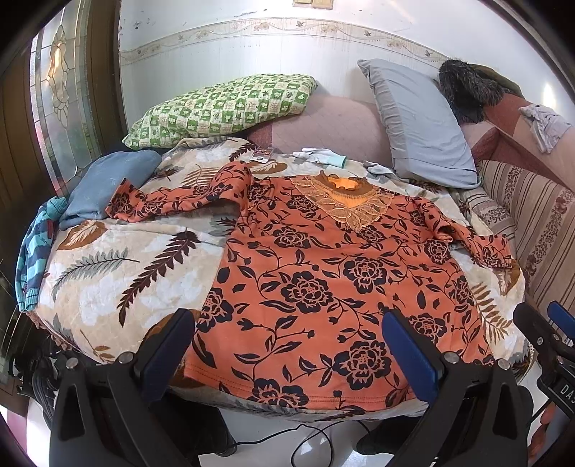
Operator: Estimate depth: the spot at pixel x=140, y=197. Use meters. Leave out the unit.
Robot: 0.450
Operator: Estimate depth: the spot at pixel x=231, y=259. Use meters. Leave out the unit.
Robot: 0.335
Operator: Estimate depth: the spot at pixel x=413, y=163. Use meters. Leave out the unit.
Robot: 0.533
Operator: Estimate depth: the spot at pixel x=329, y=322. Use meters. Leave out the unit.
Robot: 0.278
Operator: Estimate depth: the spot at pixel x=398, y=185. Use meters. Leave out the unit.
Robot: 0.594
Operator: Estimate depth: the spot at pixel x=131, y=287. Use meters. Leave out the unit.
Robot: 0.286
